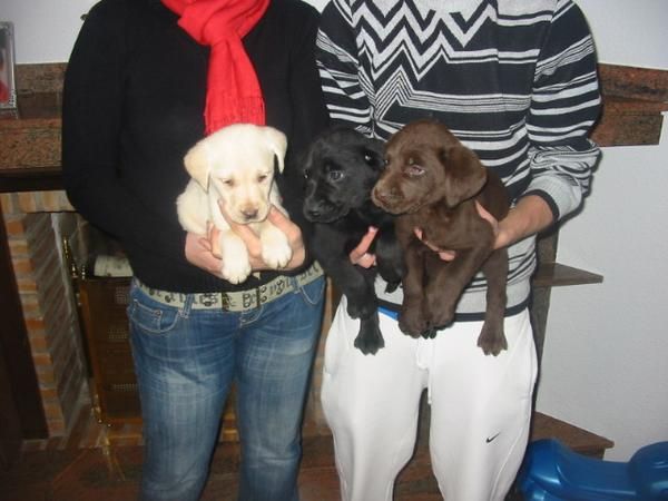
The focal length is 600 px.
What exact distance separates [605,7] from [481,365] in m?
1.48

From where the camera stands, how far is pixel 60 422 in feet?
8.68

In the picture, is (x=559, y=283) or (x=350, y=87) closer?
(x=350, y=87)

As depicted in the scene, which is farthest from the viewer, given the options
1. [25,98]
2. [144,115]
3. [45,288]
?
[45,288]

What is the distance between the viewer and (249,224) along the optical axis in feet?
4.10

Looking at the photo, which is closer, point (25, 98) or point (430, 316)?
point (430, 316)

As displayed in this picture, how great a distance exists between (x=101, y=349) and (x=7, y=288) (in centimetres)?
45

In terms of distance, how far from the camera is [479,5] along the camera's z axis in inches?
47.4

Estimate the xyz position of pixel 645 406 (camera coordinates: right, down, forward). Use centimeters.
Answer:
(120, 60, 233)

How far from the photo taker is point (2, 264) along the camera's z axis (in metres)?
2.32

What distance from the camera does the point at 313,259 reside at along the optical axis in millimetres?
1429

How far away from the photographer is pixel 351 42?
49.8 inches

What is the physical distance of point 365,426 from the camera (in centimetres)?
141

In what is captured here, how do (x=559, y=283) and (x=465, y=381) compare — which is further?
(x=559, y=283)

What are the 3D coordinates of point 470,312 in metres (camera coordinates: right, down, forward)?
(0.31, 0.14, 1.35)

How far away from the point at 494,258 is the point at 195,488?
933 millimetres

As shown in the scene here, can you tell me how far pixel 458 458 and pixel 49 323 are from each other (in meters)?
1.86

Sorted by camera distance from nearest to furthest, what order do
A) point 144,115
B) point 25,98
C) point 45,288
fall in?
point 144,115 → point 25,98 → point 45,288

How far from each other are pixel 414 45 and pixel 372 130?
0.75ft

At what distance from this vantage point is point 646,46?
81.5 inches

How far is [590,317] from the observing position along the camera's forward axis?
2367 mm

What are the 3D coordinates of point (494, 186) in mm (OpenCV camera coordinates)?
(345, -137, 1296)

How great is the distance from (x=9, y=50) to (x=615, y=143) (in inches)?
80.0
